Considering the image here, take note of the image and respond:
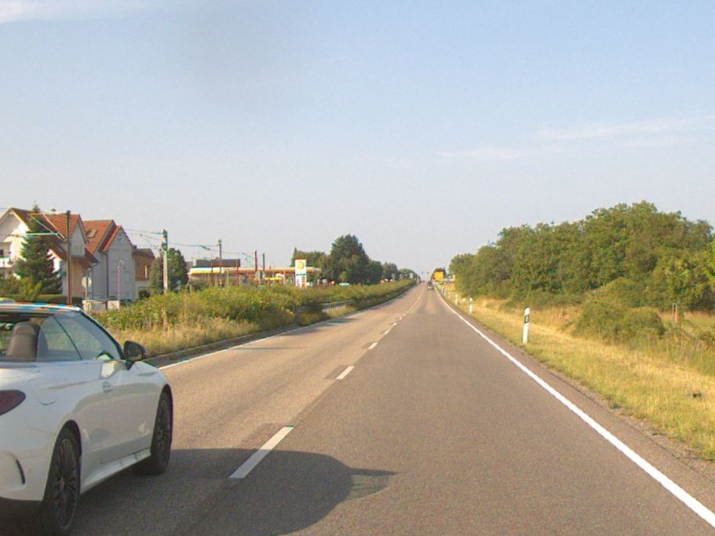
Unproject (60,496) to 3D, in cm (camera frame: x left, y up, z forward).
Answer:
(180, -133, 786)

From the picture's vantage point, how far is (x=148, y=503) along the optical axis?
9382 millimetres

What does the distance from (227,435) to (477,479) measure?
397cm

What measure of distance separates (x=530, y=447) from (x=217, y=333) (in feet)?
77.0

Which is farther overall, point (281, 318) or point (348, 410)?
point (281, 318)

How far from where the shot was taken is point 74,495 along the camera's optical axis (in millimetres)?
8117

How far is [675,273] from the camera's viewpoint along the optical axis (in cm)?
7493

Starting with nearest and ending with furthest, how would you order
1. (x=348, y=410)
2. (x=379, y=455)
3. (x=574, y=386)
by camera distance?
(x=379, y=455)
(x=348, y=410)
(x=574, y=386)

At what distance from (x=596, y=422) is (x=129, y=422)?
7.46m

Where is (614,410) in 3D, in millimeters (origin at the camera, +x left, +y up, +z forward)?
(-3601, -1893, 17510)

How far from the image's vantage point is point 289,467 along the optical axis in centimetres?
1125

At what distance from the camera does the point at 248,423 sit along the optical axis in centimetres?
1493

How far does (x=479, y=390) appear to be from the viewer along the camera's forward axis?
1992 centimetres

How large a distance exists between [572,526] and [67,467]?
10.8 ft

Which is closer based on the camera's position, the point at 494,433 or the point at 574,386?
the point at 494,433

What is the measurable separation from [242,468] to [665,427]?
6.03 meters

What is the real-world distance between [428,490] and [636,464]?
251 cm

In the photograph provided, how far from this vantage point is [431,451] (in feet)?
40.4

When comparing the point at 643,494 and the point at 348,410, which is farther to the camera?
the point at 348,410

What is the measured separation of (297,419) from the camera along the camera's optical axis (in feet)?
50.9

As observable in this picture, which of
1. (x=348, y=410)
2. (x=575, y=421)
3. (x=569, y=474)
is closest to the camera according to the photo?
(x=569, y=474)

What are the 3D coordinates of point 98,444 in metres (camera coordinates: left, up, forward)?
(1.71, -1.12, 8.57)

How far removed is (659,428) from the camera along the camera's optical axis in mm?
15018
